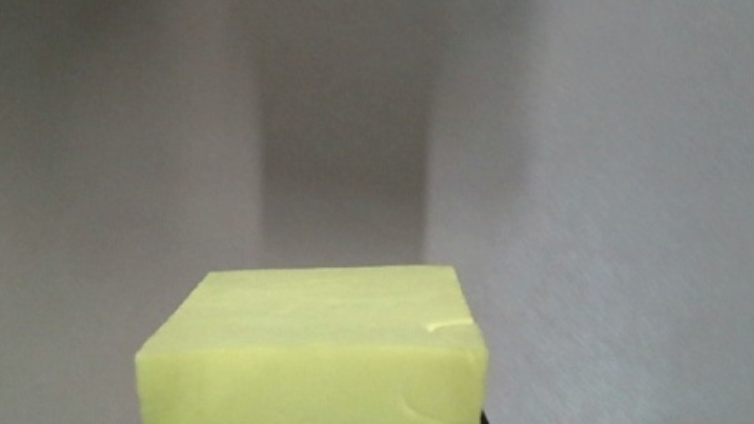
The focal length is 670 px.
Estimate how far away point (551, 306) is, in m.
0.26
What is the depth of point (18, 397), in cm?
30.7
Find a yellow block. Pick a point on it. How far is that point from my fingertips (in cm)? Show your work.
Where the fingertips would meet: pixel (324, 403), depth: about 16.4 cm
Yellow block: pixel (313, 398), depth: about 11.5 cm
Ahead = object depth - fingertip depth = 11.5 - 16.4 = -4.9 cm
Right of the fingertips: about 0.1 cm
Down from the fingertips: about -1.9 cm
Distance = sqrt(ahead^2 + right^2 + down^2) = sqrt((-4.9)^2 + 0.1^2 + (-1.9)^2) = 5.3 cm
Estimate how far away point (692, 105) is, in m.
0.24
